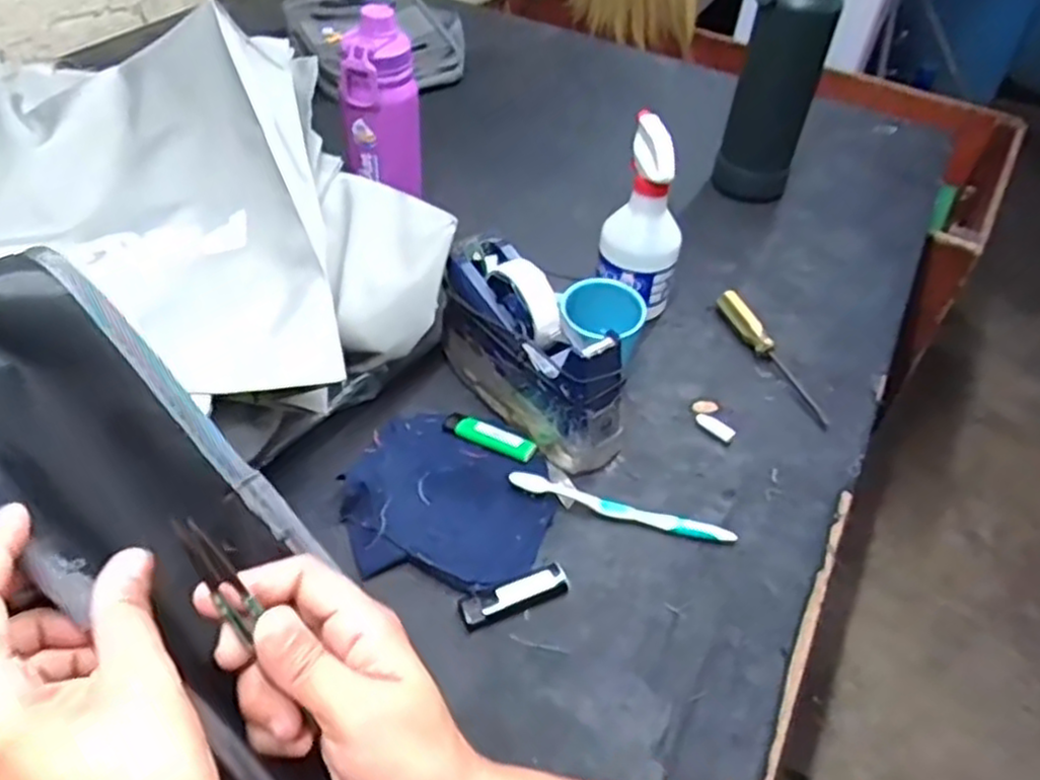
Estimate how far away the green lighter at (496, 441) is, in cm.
65.0
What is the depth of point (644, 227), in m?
0.700
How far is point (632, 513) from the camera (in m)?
0.597
